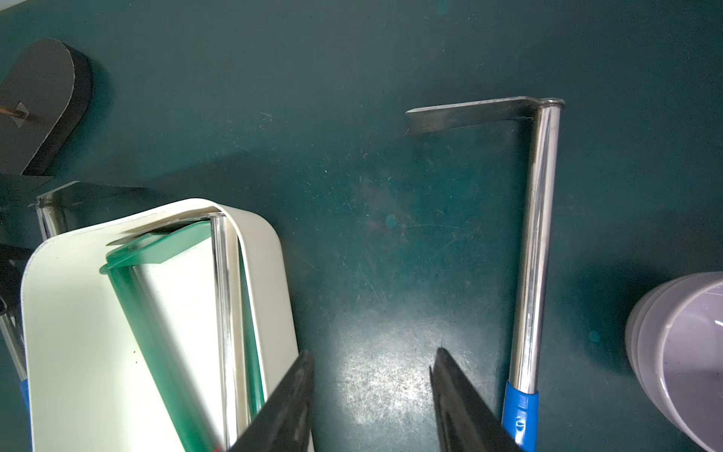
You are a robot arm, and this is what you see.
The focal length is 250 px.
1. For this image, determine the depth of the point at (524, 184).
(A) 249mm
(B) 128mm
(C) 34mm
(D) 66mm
A
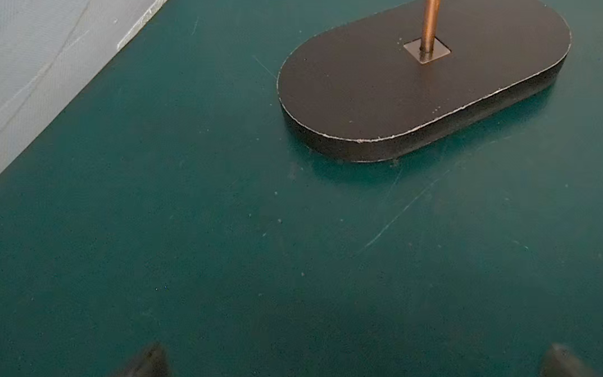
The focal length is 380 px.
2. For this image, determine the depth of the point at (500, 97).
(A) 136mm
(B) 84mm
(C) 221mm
C
